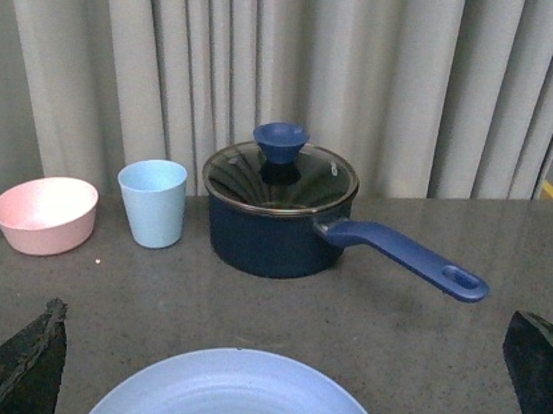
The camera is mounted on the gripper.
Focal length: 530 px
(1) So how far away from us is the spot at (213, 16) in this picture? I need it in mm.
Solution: 606 millimetres
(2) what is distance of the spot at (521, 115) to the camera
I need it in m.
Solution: 0.699 metres
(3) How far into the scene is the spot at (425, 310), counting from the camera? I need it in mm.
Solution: 546 millimetres
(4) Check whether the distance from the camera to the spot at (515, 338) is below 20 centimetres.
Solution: Yes
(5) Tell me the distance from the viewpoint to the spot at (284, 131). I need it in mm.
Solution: 594 millimetres
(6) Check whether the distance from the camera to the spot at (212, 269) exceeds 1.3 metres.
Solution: No
